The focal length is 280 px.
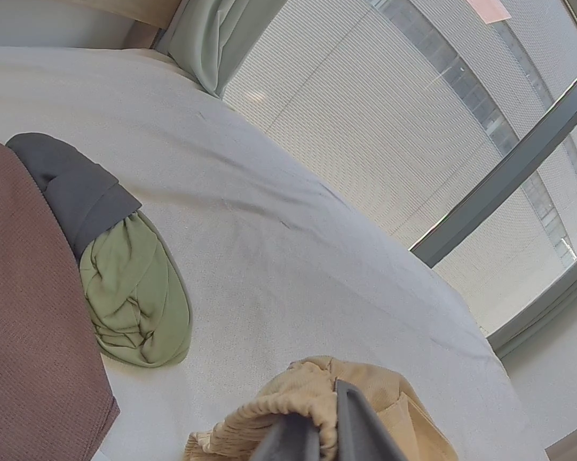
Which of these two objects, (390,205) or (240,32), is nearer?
(240,32)

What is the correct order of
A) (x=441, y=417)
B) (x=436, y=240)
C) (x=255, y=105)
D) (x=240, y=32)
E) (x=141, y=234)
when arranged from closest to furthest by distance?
(x=141, y=234) < (x=441, y=417) < (x=240, y=32) < (x=255, y=105) < (x=436, y=240)

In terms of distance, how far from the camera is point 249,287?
1.173 ft

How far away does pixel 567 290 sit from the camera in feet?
4.054

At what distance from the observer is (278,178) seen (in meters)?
0.751

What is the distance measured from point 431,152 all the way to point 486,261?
2.469 feet

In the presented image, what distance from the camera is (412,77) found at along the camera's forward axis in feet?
3.428

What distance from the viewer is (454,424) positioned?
39.0 cm

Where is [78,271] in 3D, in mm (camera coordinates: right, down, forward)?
(-167, 31, 191)

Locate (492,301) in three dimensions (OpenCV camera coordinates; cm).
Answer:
(135.8, 47.6, 150.7)

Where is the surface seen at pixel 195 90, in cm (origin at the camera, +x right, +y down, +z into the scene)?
(-31.5, -46.4, 85.0)

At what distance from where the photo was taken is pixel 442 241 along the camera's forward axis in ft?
4.286

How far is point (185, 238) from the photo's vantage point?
34.3 centimetres

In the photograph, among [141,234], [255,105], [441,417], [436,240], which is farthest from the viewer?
[436,240]

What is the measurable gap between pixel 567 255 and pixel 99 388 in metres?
2.310

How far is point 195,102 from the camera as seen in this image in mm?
758

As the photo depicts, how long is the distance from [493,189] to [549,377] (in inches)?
51.43

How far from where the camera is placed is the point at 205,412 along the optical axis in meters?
0.203

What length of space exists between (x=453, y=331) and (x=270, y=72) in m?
1.217

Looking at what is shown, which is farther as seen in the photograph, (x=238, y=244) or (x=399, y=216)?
(x=399, y=216)

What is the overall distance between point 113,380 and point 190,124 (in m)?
0.569

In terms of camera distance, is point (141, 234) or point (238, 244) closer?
point (141, 234)

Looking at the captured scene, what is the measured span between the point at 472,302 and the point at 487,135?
3.449 ft
